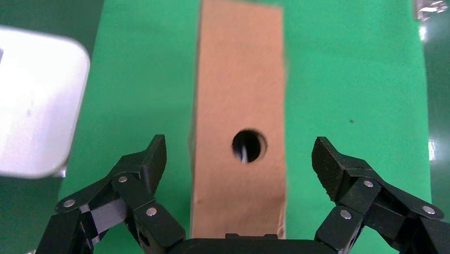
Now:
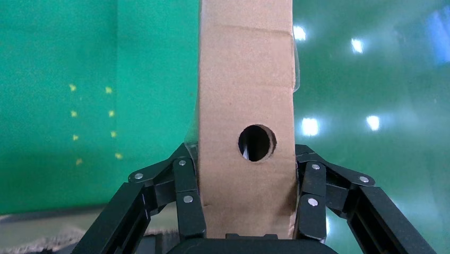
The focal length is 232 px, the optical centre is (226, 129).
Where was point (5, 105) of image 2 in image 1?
[119, 129]
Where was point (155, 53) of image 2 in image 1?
[304, 65]
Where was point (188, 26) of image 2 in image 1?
[353, 25]
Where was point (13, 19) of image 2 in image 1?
[141, 22]
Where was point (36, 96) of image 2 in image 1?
[152, 118]
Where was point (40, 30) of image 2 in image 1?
[166, 34]
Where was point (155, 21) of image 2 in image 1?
[307, 19]
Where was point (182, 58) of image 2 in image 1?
[343, 73]
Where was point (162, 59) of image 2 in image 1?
[314, 73]
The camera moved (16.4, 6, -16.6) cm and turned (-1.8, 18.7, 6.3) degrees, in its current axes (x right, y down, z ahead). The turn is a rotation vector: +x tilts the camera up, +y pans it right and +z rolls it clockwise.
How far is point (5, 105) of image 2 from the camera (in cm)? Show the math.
In image 1: (119, 129)
Lens distortion: small
With the camera's turn undone = (119, 129) rotated by (1.8, -18.7, -6.3) degrees = (7, 140)
Parallax in y = 140 - 105 = 35 px
Pixels from centre = 140 - 129 = 11 px
Depth = (focal length * move down - pixels from centre * move ahead) / parallax = (232 * 6 - 11 * (-16.6)) / 35 = (1392 - (-182.6)) / 35 = 1574.6 / 35 = 45.0 cm
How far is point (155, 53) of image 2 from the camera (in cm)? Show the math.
In image 1: (304, 65)
Lens distortion: small
With the camera's turn undone = (304, 65) rotated by (1.8, -18.7, -6.3) degrees = (219, 57)
Parallax in x = 219 - 155 = 64 px
Pixels from centre = 219 - 226 = -7 px
Depth = (focal length * move right - pixels from centre * move ahead) / parallax = (232 * 16.4 - (-7) * (-16.6)) / 64 = (3804.8 - 116.2) / 64 = 3688.6 / 64 = 57.6 cm
